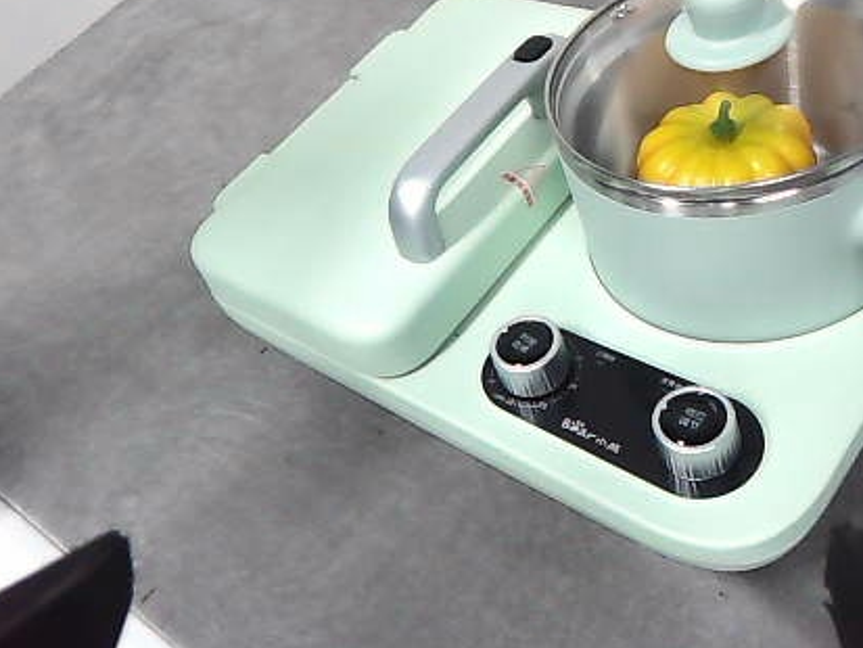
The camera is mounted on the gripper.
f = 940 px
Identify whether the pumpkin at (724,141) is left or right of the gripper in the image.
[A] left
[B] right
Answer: [B] right
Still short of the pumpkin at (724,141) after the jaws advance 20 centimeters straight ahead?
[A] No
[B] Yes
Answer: [B] Yes
